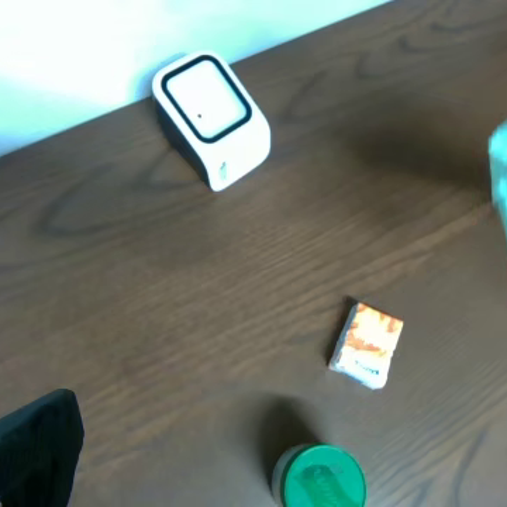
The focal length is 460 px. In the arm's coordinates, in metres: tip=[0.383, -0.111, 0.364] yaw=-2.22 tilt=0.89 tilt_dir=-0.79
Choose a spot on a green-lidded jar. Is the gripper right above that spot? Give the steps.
Green-lidded jar: at (317, 473)
Spot straight below the gripper: (228, 447)
Gap right in the image ~ 0.068 m
Gap up in the image ~ -0.020 m
Image right, in the arm's axes = (cos(yaw), sin(yaw)) = (cos(-2.22), sin(-2.22)) = (-0.605, -0.797)
Image up, in the arm's axes = (-sin(yaw), cos(yaw)) = (0.797, -0.605)
Move = gap right * image right + gap up * image up = 0.068 * (-0.605, -0.797) + (-0.020) * (0.797, -0.605) = (-0.057, -0.042) m
Target = tip + move = (0.383, -0.111) + (-0.057, -0.042) = (0.326, -0.153) m
Length of the move = sqrt((-0.057)**2 + (-0.042)**2) = 0.071 m
Lined up (within 0.02 m)? 0.071 >= 0.02, so no
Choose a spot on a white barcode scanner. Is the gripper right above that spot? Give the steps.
White barcode scanner: at (211, 119)
Spot straight below the gripper: (228, 447)
Gap right in the image ~ -0.039 m
Gap up in the image ~ 0.317 m
Image right, in the arm's axes = (cos(yaw), sin(yaw)) = (cos(-2.22), sin(-2.22)) = (-0.605, -0.797)
Image up, in the arm's axes = (-sin(yaw), cos(yaw)) = (0.797, -0.605)
Move = gap right * image right + gap up * image up = -0.039 * (-0.605, -0.797) + 0.317 * (0.797, -0.605) = (0.276, -0.161) m
Target = tip + move = (0.383, -0.111) + (0.276, -0.161) = (0.659, -0.272) m
Length of the move = sqrt(0.276**2 + (-0.161)**2) = 0.320 m
Lined up (within 0.02 m)? 0.320 >= 0.02, so no
